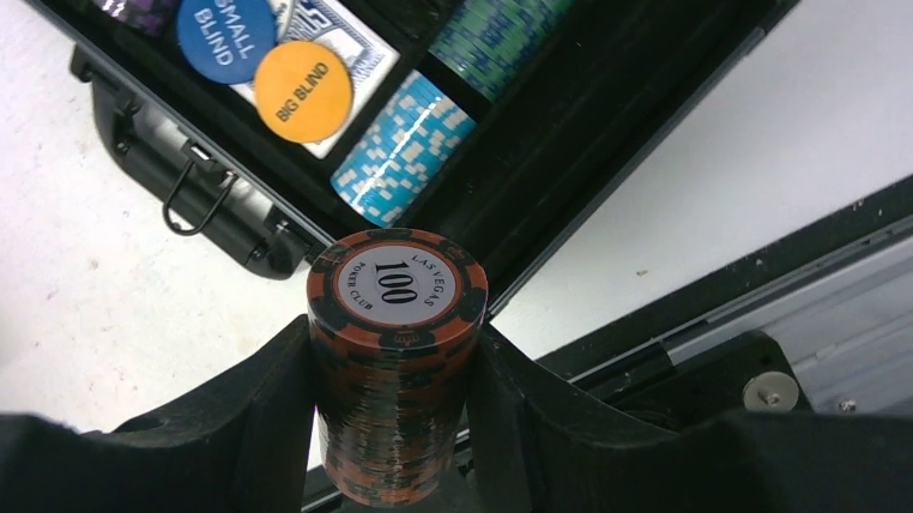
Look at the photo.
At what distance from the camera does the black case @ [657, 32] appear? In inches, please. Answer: That's 9.5 in.
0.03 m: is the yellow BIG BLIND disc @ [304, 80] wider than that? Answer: yes
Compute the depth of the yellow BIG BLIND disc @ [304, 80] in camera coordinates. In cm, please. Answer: The yellow BIG BLIND disc @ [304, 80] sits about 25.1 cm away.
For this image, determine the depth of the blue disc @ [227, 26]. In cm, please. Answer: 24.9 cm, roughly.
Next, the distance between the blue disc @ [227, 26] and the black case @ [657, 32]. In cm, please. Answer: I get 20.4 cm.
